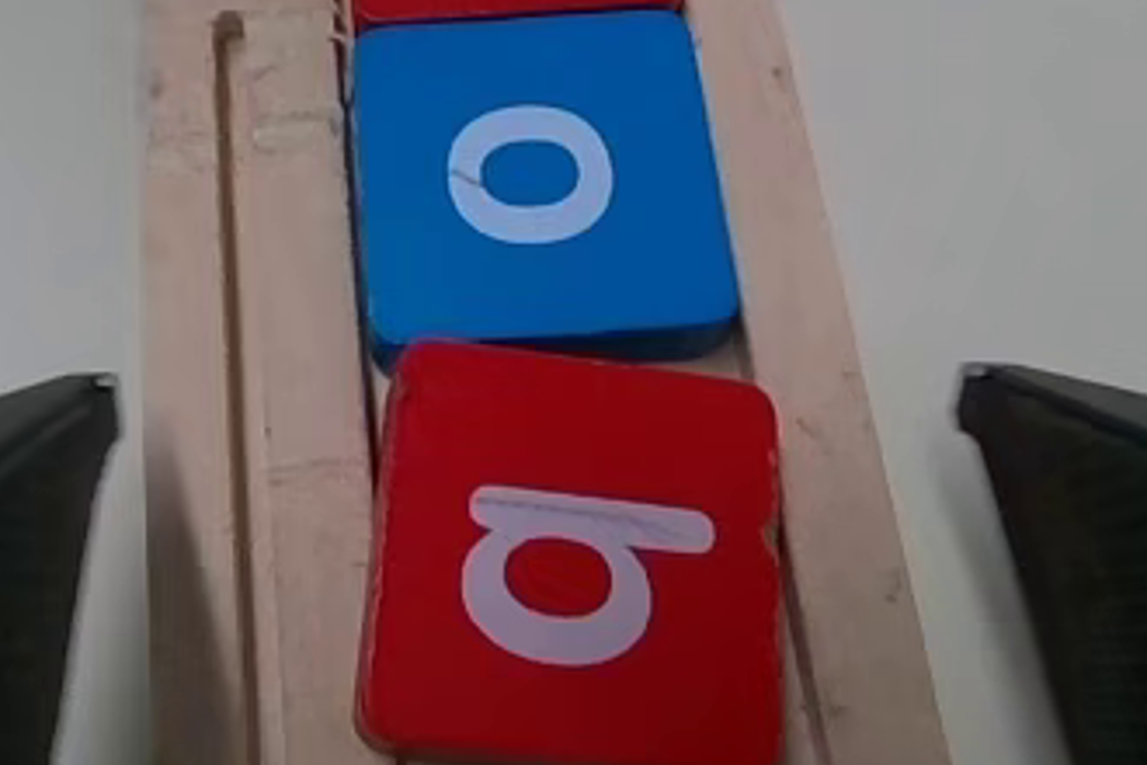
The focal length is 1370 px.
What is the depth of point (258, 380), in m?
0.114
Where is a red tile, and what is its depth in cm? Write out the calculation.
Location: (575, 585)
Endpoints: (378, 542), (775, 585)
Apparent size = √((775 - 378)² + (585 - 542)²) = 399 px
True size ≈ 2.9 cm
Depth = focal length × true size / apparent size = 1370 × 2.9 / 399 = 10.0 cm
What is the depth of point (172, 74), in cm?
12.8
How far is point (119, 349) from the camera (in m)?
0.121
